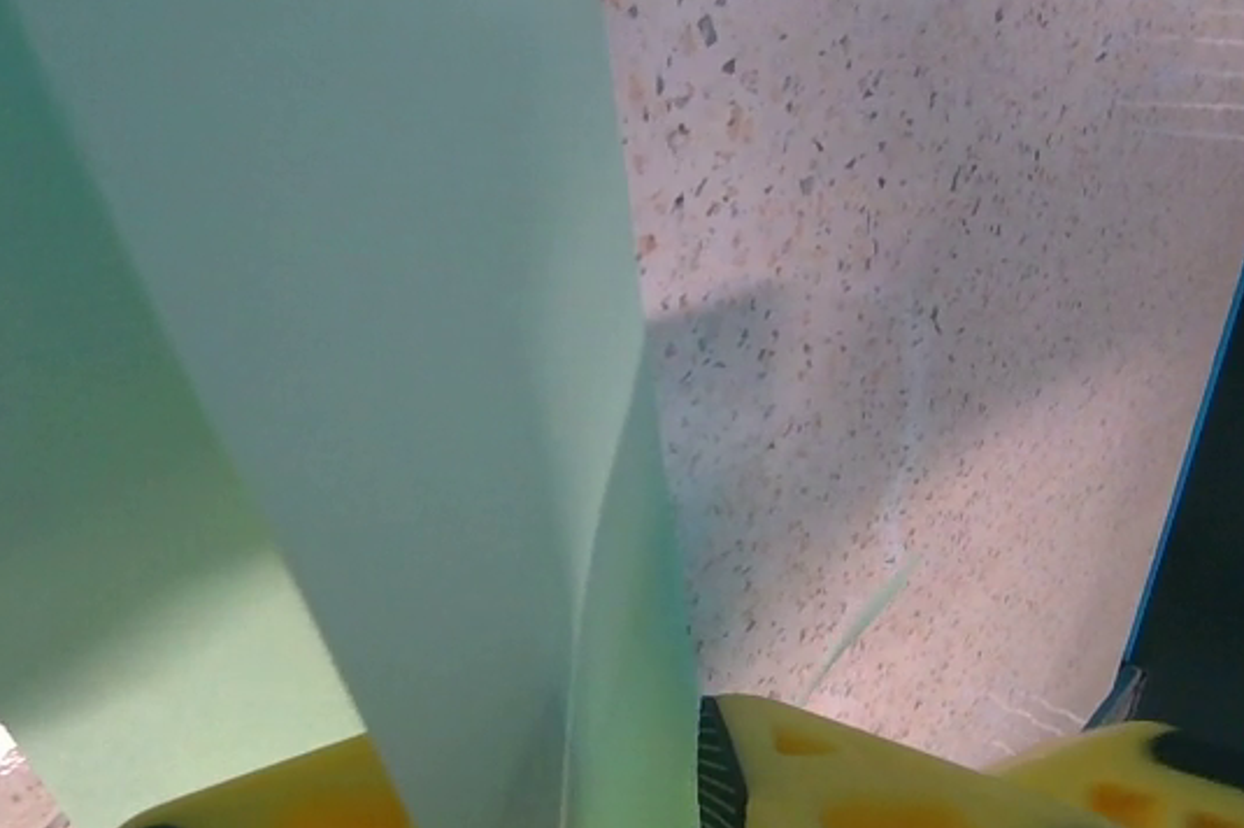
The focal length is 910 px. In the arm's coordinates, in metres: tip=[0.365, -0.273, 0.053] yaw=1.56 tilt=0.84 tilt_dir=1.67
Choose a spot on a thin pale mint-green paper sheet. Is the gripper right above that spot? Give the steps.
Thin pale mint-green paper sheet: pixel (322, 54)
Where the gripper would land: (410, 594)
Offset right in the picture ≈ -0.004 m
Offset up in the picture ≈ 0.065 m
Picture right, in the arm's axes = (cos(yaw), sin(yaw)) = (cos(1.56), sin(1.56)) = (0.011, 1.000)
Picture up, in the arm's axes = (-sin(yaw), cos(yaw)) = (-1.000, 0.011)
Move = offset right * picture right + offset up * picture up = -0.004 * (0.011, 1.000) + 0.065 * (-1.000, 0.011) = (-0.065, -0.003) m
New position = tip + move = (0.365, -0.273) + (-0.065, -0.003) = (0.300, -0.276) m
Length of the move = sqrt((-0.065)^2 + (-0.003)^2) = 0.065 m
Lined up (within 0.02 m)? 0.065 >= 0.02, so no
